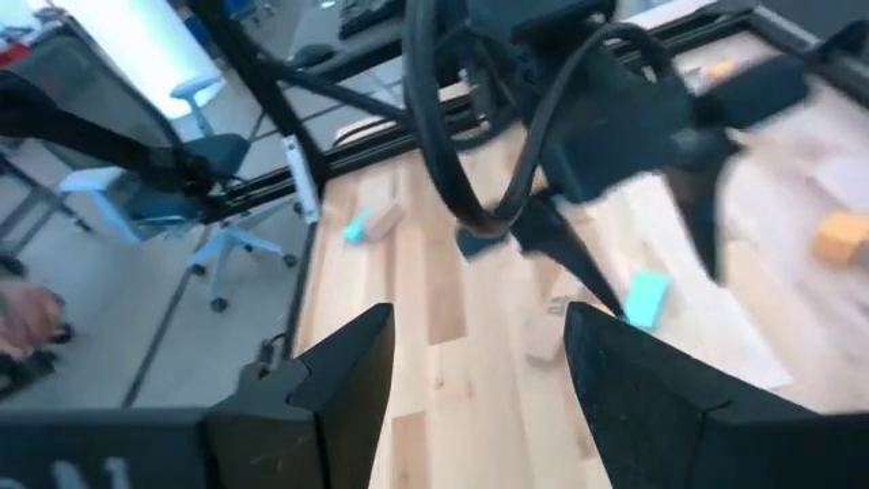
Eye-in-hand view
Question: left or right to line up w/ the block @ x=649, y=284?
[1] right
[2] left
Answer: 1

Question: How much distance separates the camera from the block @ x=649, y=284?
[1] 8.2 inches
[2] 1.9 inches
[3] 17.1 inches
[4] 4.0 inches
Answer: 3

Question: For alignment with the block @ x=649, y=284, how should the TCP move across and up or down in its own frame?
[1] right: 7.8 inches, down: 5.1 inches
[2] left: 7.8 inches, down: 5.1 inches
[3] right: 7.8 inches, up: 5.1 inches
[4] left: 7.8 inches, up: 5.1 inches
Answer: 1

